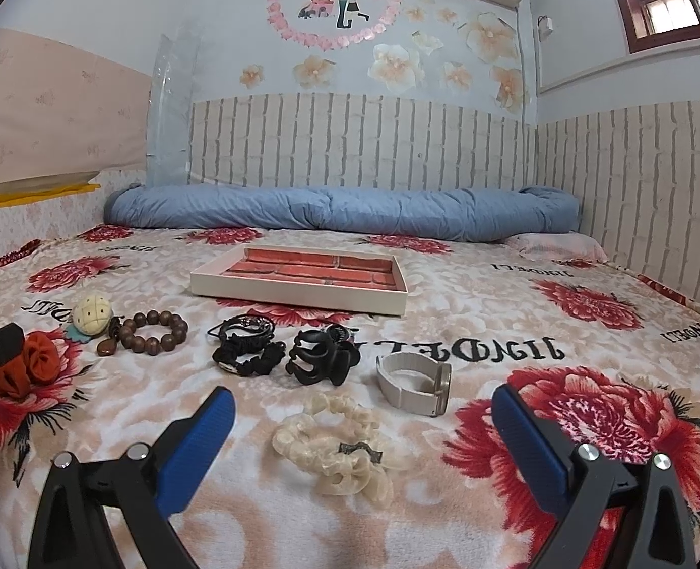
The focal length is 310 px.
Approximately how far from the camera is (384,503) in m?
0.141

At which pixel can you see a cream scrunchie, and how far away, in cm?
(335, 447), 16.7 cm

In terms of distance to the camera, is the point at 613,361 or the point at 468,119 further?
the point at 468,119

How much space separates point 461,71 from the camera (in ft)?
4.112

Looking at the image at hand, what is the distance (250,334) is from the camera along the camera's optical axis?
0.353 m

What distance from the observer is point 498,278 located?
0.636 m

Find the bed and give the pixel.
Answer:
(461, 296)

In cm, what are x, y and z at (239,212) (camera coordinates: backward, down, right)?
(-105.5, -26.2, -40.0)

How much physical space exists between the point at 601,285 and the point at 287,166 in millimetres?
1397

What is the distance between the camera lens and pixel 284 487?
145mm

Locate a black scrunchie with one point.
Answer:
(249, 355)

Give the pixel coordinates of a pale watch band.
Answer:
(413, 381)

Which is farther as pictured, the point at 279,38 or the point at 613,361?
the point at 279,38

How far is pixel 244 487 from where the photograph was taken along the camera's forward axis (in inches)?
5.52

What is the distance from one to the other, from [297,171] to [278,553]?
1.513 metres

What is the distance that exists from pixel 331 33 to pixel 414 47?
1.397 feet

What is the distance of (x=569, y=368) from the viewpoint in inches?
11.11

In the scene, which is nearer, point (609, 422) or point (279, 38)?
point (609, 422)

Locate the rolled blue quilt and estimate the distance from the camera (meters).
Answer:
[339,213], 1.063 meters

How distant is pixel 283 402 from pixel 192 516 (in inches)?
4.68

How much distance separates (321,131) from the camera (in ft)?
4.513

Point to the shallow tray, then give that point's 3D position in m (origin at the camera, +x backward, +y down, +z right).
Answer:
[301, 298], at (-0.439, 0.020, -0.070)

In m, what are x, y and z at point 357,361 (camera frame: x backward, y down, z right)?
(-0.291, 0.074, 0.007)
